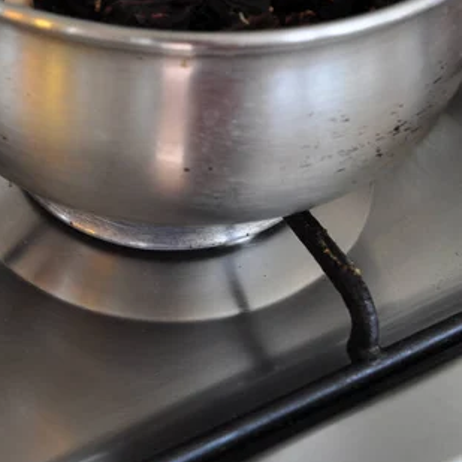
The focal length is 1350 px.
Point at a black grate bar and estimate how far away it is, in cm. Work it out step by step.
Position in the image: (343, 284)
Edges: (304, 211), (379, 356)
Span in the image = √((379 − 304)² + (356 − 211)²) = 163 px
Physical span ≈ 5.0 cm
Distance = focal length × physical span ÷ span in the image = 1350 × 5.0 ÷ 163 = 41.4 cm
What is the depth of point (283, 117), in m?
0.367
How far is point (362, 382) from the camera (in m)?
0.402
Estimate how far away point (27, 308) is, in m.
0.432
